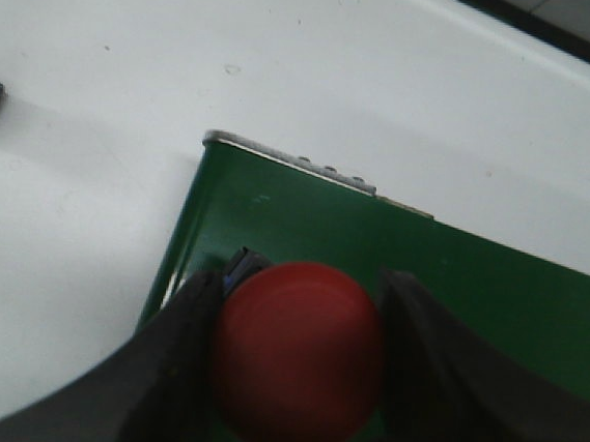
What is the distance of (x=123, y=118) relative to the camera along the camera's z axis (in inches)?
10.94

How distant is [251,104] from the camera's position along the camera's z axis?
29.9cm

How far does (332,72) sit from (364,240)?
13.4 centimetres

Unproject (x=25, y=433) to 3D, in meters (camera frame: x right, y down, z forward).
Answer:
(-0.033, 0.026, 0.064)

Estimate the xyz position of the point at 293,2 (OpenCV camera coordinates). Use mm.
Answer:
(-1, -140, 318)

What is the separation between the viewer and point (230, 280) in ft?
0.534

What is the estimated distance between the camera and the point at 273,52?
1.012 feet

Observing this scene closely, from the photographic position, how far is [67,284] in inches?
10.19

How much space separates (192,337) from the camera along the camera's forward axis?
9.5 cm

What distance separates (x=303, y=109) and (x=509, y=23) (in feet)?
0.590

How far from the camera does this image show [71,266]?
26.0 centimetres

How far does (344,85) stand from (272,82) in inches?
1.87

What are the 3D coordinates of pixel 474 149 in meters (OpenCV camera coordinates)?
(0.119, -0.048, 0.337)

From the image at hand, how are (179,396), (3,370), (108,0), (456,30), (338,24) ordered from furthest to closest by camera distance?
(456,30) → (338,24) → (108,0) → (3,370) → (179,396)

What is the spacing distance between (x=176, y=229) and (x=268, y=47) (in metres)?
0.148

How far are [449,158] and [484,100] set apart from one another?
0.054 meters

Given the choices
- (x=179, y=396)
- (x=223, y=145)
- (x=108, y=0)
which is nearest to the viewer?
(x=179, y=396)

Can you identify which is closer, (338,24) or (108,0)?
(108,0)

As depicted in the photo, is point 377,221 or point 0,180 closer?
point 377,221

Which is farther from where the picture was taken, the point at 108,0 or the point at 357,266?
the point at 108,0

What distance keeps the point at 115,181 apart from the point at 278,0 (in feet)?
0.501

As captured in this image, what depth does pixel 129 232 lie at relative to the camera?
0.885ft

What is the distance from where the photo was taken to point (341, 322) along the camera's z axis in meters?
0.108
